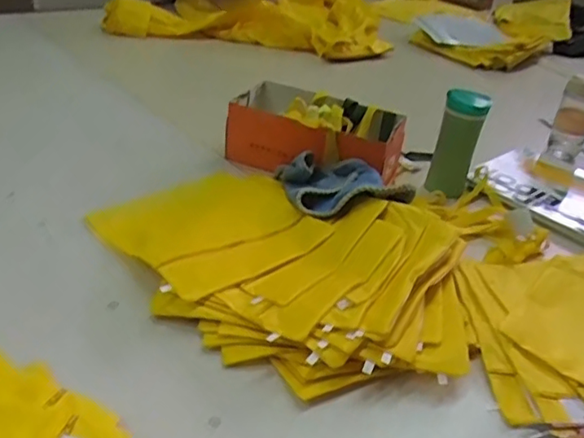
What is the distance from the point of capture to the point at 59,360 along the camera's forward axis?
0.718m

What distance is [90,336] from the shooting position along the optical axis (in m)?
0.733

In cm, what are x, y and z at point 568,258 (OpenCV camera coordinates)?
(46.5, 6.7, 99.4)

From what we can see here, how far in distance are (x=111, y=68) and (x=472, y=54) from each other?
1097 millimetres

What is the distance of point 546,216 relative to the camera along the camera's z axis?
1.079m

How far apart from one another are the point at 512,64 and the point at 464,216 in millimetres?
980

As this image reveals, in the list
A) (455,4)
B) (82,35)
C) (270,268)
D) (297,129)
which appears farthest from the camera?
(455,4)

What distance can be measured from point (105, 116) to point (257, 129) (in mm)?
318

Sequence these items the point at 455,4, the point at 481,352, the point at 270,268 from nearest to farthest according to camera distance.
the point at 481,352
the point at 270,268
the point at 455,4

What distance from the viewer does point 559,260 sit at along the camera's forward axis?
0.985m

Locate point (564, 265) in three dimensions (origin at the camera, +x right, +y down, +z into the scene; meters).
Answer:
(0.445, 0.077, 0.965)

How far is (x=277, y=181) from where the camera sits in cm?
100.5

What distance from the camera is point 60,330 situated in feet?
2.479

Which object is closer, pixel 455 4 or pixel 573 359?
pixel 573 359

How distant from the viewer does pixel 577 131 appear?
58.54 inches

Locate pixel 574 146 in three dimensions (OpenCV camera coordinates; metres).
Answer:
(0.728, -0.186, 1.520)

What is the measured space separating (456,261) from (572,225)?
347mm

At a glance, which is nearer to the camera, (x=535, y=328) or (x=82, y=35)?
(x=535, y=328)

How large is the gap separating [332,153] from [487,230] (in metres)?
0.306

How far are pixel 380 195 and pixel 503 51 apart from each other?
3.832 feet

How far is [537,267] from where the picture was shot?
94.9 cm

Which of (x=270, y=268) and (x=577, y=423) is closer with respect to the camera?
(x=577, y=423)

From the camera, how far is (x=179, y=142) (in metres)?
1.121
